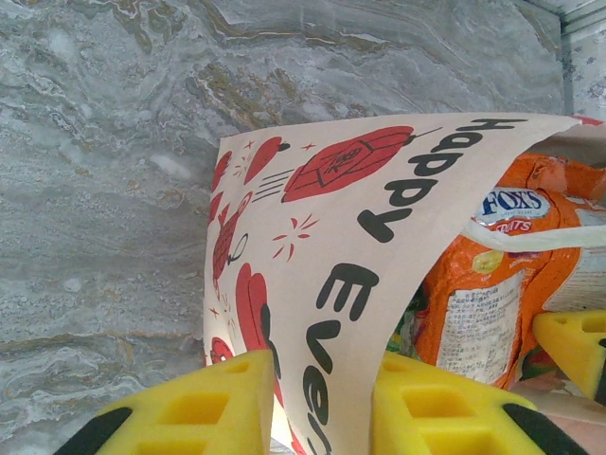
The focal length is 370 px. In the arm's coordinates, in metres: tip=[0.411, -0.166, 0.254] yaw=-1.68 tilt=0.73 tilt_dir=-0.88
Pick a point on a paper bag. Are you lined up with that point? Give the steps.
Paper bag: at (335, 213)
Spot straight below the gripper: (312, 368)
Error right in the picture ≈ 0.013 m
Error up in the picture ≈ 0.041 m
Picture right, in the arm's axes = (cos(yaw), sin(yaw)) = (cos(-1.68), sin(-1.68)) = (-0.109, -0.994)
Picture up, in the arm's axes = (-sin(yaw), cos(yaw)) = (0.994, -0.109)
Move = error right * picture right + error up * picture up = 0.013 * (-0.109, -0.994) + 0.041 * (0.994, -0.109) = (0.039, -0.017) m
Target = tip + move = (0.411, -0.166) + (0.039, -0.017) = (0.450, -0.183) m
Distance to move = sqrt(0.039^2 + (-0.017)^2) = 0.043 m
Lined up (within 0.02 m)? 0.043 >= 0.02, so no
